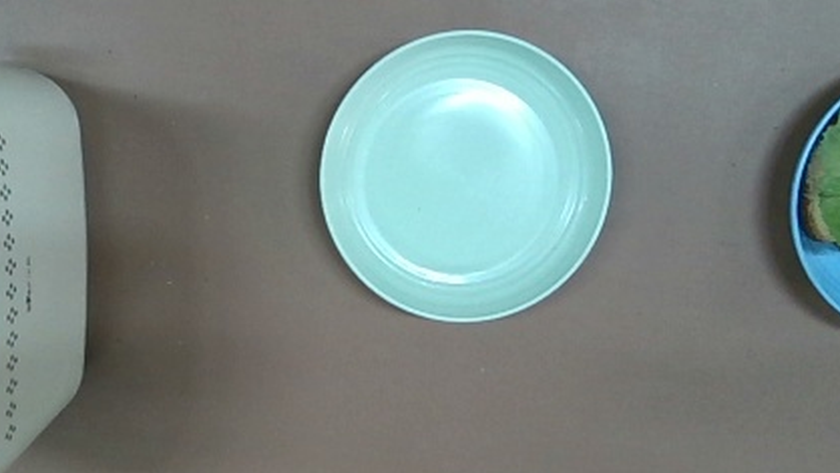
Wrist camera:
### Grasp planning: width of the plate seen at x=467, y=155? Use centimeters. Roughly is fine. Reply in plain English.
The plate seen at x=467, y=155 measures 20 cm across.

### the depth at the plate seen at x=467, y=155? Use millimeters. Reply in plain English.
The distance from the camera to the plate seen at x=467, y=155 is 547 mm.

